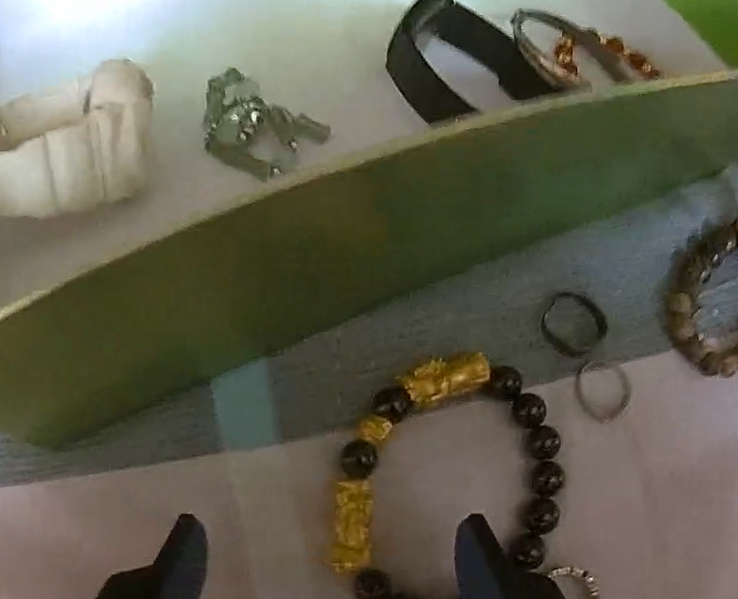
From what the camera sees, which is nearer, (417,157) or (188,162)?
(417,157)

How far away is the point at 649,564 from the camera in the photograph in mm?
131

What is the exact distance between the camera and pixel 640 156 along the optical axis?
139 mm

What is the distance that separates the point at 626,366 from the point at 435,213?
8.6 centimetres

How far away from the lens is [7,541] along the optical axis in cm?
11.5

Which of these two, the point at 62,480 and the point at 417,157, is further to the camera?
the point at 62,480

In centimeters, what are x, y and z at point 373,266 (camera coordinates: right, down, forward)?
(0.1, -0.8, 12.5)

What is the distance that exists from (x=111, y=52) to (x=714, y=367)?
254 mm

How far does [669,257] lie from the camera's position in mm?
175

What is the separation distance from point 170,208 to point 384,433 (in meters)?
0.094

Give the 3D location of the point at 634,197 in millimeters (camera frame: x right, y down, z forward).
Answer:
(91, -38, 171)

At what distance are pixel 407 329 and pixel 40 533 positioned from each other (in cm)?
11.8

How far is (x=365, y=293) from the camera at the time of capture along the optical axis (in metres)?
0.138

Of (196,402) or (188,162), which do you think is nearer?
(196,402)

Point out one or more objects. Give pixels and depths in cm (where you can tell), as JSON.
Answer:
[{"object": "green box", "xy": [328, 285], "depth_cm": 12.4}, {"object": "black-and-gold bracelet", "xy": [442, 479]}, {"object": "small beaded ring", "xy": [577, 582]}]

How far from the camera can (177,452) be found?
0.132 m

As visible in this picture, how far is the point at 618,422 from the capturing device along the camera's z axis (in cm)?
14.8

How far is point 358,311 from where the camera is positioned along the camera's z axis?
0.149m
